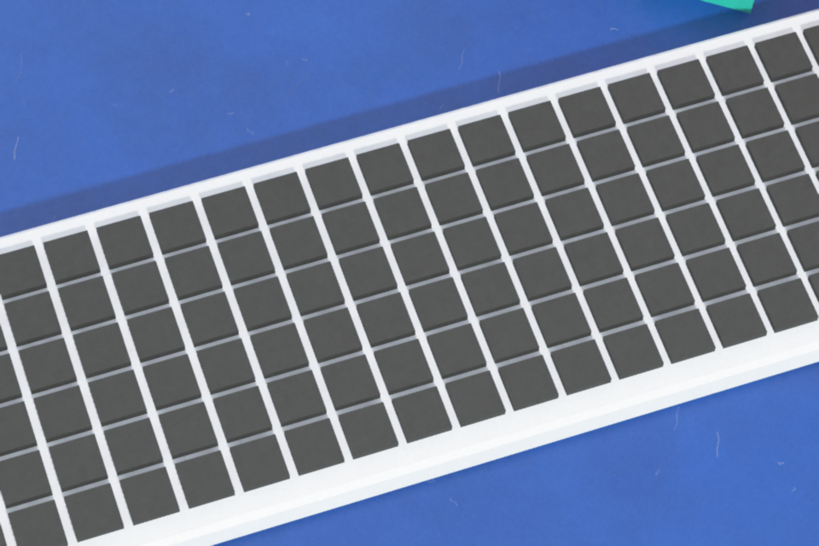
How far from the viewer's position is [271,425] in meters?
0.94

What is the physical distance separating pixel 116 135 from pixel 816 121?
25.1cm

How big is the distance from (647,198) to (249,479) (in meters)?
0.17

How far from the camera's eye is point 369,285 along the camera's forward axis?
97.1 cm

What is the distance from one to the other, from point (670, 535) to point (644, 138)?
146 mm

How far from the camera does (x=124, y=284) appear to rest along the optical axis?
0.97m

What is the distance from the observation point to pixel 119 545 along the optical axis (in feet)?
3.04

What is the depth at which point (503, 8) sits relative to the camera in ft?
3.44

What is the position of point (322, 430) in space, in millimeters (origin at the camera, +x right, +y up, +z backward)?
(-29, -53, -944)

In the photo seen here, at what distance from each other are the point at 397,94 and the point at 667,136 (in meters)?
0.10

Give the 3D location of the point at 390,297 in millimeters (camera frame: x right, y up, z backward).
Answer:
(-7, -8, -969)

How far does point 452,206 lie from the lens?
3.238ft

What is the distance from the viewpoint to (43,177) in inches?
39.72

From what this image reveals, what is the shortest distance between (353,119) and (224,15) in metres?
0.07

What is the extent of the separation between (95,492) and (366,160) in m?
0.16

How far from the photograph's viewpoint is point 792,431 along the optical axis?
96.6cm

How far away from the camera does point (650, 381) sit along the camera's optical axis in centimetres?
95.9

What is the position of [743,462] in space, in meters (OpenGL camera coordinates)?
(0.113, -0.064, -0.960)
